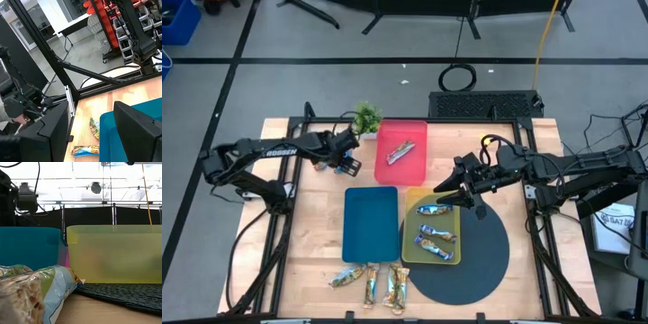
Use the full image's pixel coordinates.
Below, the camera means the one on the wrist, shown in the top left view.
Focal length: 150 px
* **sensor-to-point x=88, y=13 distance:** 8.3 feet
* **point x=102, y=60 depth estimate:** 9.6 feet
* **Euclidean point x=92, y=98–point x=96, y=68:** 7.0 feet
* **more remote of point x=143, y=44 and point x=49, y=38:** point x=49, y=38
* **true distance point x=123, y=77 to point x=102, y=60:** 7.5 feet
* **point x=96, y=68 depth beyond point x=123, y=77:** 6.8 feet
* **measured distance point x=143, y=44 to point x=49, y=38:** 16.4 feet
